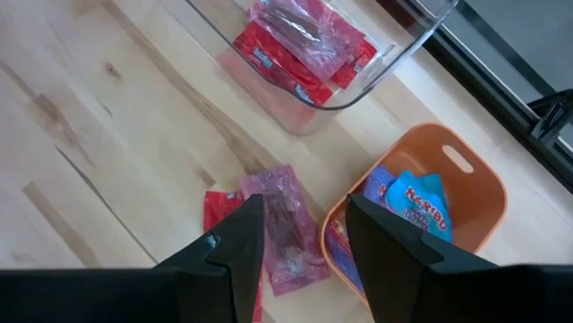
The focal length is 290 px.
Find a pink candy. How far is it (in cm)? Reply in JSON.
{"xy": [286, 229], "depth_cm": 27.2}
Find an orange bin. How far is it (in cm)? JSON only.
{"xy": [466, 225], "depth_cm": 26.0}
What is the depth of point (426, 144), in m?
0.27
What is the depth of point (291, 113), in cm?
29.2
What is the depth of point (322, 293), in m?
0.27
